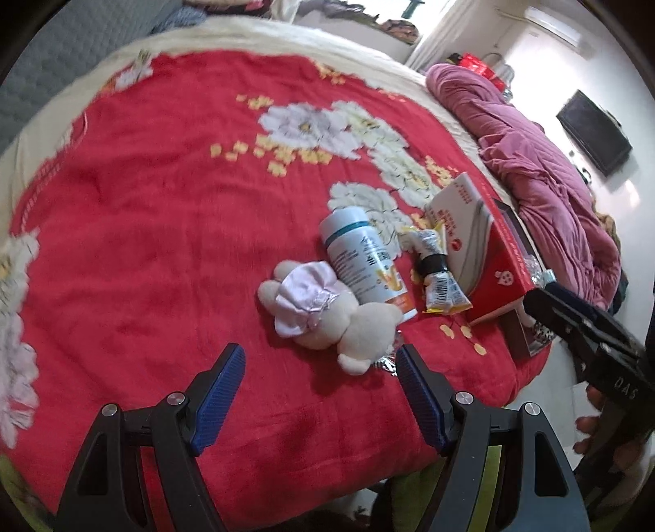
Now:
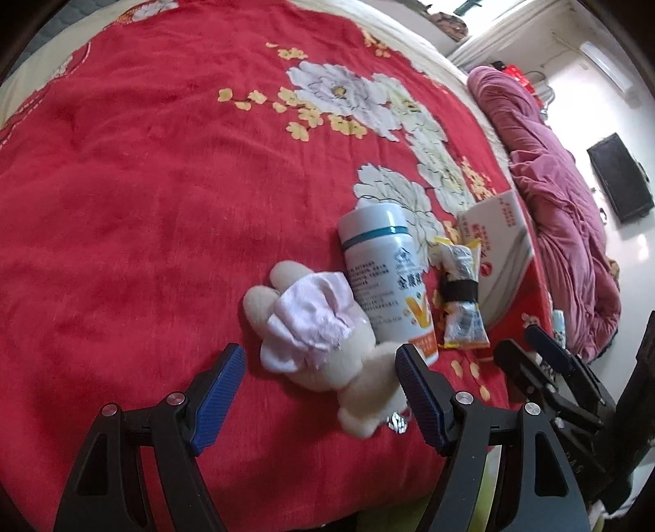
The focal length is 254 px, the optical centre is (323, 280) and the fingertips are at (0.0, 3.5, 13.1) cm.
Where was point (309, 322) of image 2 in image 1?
[305, 295]
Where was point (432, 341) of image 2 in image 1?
[407, 300]
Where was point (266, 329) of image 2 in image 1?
[276, 305]
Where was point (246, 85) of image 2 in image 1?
[230, 138]
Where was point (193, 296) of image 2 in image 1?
[221, 295]
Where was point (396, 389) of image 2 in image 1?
[381, 334]
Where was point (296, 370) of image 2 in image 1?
[302, 333]
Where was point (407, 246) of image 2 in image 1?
[370, 233]
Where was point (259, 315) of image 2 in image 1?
[269, 298]
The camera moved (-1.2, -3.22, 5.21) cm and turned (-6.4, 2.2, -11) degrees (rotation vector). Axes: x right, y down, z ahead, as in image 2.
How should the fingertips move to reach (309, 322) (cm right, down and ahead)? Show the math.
In image 1: (305, 295)
Lens distortion: small
With the camera's turn undone = (305, 295) rotated by (6.4, -2.2, 11) degrees = (295, 262)
Disparity in y = 262 - 322 = -60 px
Pixels from centre = 262 - 280 = -18 px
Depth = (focal length * move down - pixels from centre * move ahead) / disparity = (254 * (-3.22) - (-18) * 5.21) / (-60) = (-817.88 - (-93.78)) / (-60) = -724.1 / (-60) = 12.1 cm
Right of the camera = (x - centre x) * depth / focal length = (309 - 323) * 12.1 / 254 = -0.7 cm
Down from the camera = (y - centre y) * depth / focal length = (322 - 280) * 12.1 / 254 = 2.0 cm
Offset = (right, down, depth) - fingertips = (-0.7, 2.0, 12.1) - (0.0, 3.5, 13.1) = (-0.7, -1.5, -1.0) cm
Between the fingers? maybe
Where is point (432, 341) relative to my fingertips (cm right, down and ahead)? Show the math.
In image 1: (407, 300)
Lens distortion: small
With the camera's turn undone = (407, 300) rotated by (6.4, -2.2, 11) degrees = (393, 286)
Disparity in y = 286 - 341 = -55 px
Pixels from centre = 286 - 280 = 6 px
Depth = (focal length * move down - pixels from centre * move ahead) / disparity = (254 * (-3.22) - 6 * 5.21) / (-55) = (-817.88 - 31.26) / (-55) = -849.14 / (-55) = 15.4 cm
Right of the camera ≈ 7.3 cm
Down from the camera ≈ 4.0 cm
Offset = (right, down, depth) - fingertips = (7.3, 4.0, 15.4) - (0.0, 3.5, 13.1) = (7.3, 0.5, 2.3) cm
Between the fingers? no
